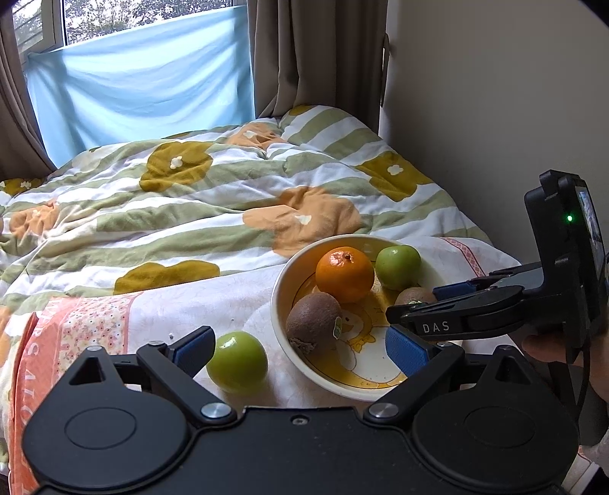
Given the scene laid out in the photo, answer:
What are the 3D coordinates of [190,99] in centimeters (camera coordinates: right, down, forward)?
(-54.1, -81.5, 115.4)

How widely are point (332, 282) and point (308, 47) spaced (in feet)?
3.510

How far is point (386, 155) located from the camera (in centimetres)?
90.0

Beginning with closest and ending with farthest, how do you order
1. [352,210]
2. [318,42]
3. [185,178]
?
[352,210] → [185,178] → [318,42]

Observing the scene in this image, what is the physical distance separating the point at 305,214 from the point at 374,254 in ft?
1.282

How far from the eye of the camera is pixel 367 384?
0.244 metres

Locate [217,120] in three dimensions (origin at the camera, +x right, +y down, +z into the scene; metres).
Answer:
(-0.420, -0.732, 1.266)

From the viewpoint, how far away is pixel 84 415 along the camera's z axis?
0.155 ft

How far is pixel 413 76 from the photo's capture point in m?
0.947

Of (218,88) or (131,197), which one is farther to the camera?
(218,88)

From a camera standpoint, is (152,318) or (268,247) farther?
(268,247)

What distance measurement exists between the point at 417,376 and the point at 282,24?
3.942ft

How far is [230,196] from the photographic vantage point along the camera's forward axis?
739 millimetres

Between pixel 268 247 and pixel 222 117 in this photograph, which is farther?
pixel 222 117

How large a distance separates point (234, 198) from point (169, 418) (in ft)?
2.394

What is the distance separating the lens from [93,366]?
0.253ft

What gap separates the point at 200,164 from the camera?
79.3 cm

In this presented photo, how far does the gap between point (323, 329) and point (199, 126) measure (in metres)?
1.364

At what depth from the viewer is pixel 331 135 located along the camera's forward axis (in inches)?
38.30

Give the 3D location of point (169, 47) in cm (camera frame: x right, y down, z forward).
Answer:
(-60.9, -101.5, 93.1)

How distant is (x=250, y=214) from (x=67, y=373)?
64.3 centimetres

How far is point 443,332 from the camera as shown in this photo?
0.162m

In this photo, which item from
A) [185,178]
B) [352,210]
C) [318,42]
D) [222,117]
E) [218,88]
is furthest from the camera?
[222,117]
